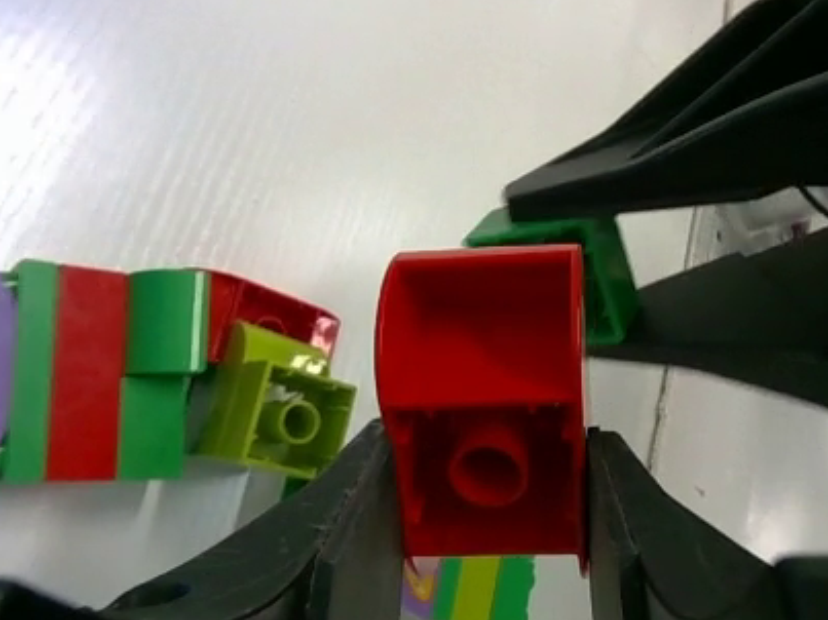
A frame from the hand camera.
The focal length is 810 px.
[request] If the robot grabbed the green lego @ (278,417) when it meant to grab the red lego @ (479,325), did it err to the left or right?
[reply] left
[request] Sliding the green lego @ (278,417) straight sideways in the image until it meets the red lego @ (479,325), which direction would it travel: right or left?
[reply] right
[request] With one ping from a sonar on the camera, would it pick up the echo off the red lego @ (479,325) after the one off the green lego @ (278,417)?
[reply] no
